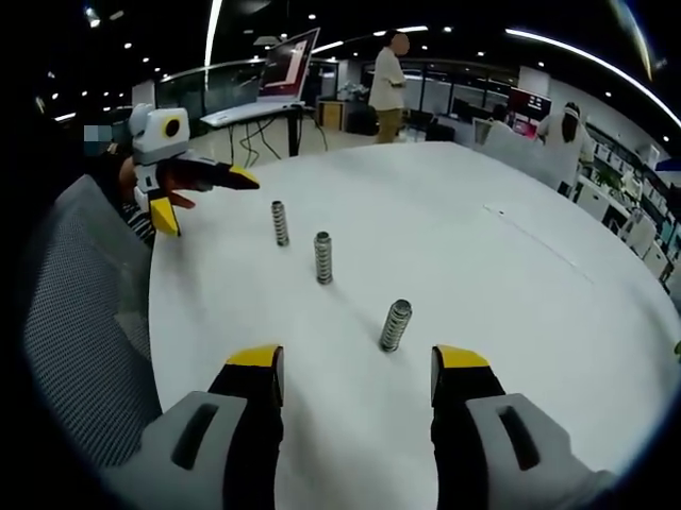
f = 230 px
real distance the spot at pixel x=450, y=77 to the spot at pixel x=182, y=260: 5694 millimeters
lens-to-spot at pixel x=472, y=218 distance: 364 millimeters
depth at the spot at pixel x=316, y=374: 156 millimeters
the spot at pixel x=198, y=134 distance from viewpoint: 3613 millimeters
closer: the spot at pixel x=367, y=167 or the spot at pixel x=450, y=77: the spot at pixel x=367, y=167
